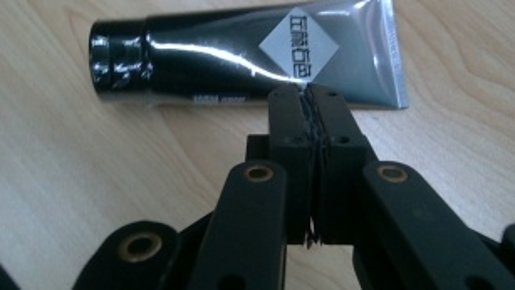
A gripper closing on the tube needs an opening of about 0.041 metres.
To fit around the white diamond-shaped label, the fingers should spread 0.028 metres.
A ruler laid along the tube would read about 0.144 metres.
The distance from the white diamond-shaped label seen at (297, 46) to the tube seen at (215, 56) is 0.038 metres.
